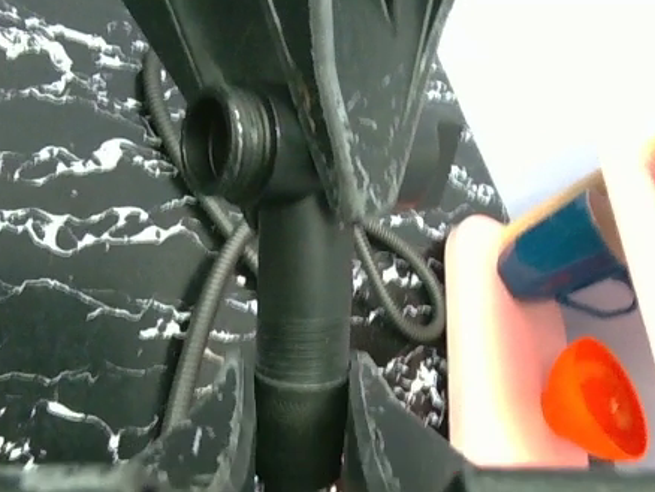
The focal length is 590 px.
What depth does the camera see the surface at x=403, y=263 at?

roughly 55.0 cm

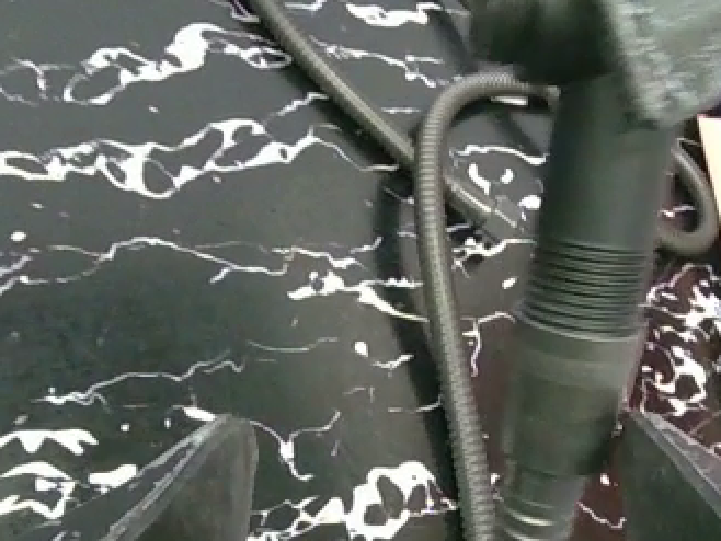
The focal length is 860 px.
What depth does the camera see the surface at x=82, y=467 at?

roughly 27.8 cm

